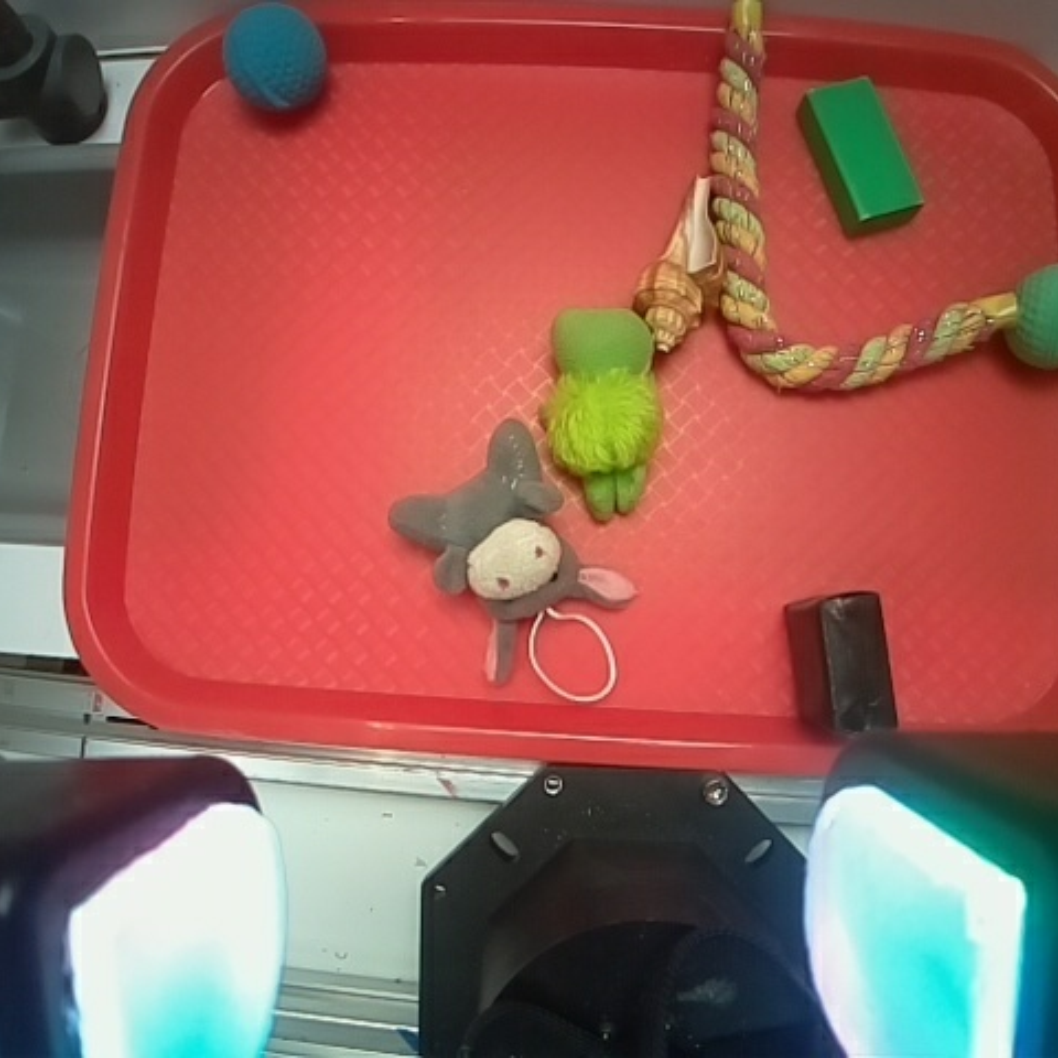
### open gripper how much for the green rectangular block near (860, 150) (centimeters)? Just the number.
3.6

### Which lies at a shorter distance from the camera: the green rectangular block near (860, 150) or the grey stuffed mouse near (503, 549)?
grey stuffed mouse

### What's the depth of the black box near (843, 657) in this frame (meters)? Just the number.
0.235

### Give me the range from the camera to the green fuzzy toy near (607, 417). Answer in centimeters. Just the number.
26.1

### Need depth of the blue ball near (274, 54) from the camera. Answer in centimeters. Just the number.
28.7

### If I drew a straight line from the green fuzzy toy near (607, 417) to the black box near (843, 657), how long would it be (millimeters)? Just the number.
114

